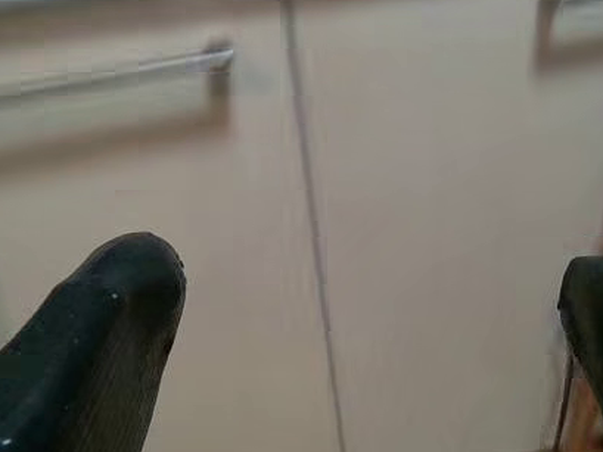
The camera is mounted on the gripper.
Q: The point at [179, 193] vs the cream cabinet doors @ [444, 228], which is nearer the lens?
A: The point at [179, 193].
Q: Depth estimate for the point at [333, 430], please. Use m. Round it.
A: 0.64 meters.
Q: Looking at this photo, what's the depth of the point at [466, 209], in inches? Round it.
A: 19 inches.
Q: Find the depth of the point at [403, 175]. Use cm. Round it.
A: 46 centimeters.
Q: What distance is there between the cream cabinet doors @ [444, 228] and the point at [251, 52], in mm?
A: 223 millimeters.
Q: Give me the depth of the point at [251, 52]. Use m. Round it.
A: 0.38 meters.
